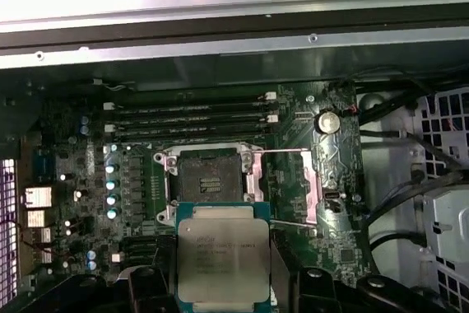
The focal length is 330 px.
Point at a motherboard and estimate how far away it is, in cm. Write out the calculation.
Location: (122, 155)
Edge pixels: (25, 192), (362, 183)
Size in the image = sqrt((362 - 25)^2 + (192 - 183)^2) = 337 px
Physical size: about 29.9 cm
Depth = focal length * physical size / size in the image = 330 * 29.9 / 337 = 29.3 cm
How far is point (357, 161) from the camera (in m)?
0.304
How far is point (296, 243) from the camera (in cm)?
30.0
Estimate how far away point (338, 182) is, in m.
0.303
